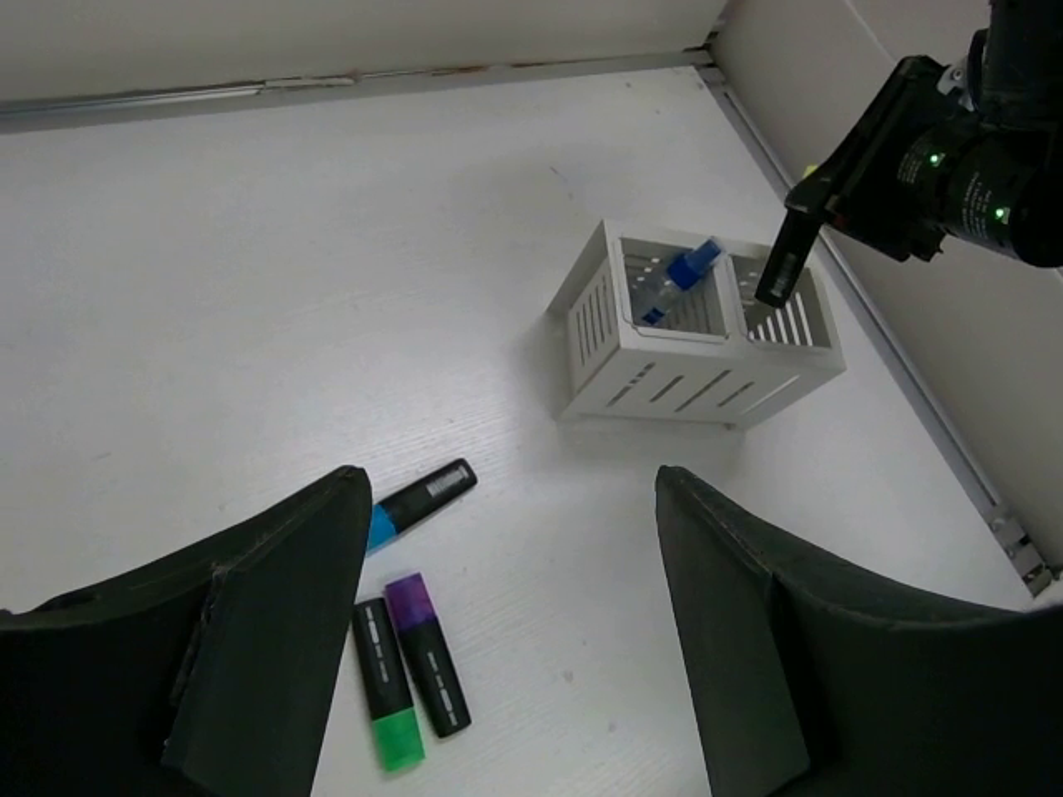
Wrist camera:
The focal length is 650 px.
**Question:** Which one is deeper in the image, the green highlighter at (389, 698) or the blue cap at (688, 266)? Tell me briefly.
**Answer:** The blue cap is further.

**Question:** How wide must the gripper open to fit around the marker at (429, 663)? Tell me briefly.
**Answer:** I'd put it at 0.028 m.

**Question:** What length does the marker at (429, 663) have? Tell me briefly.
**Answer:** I'd guess 0.102 m.

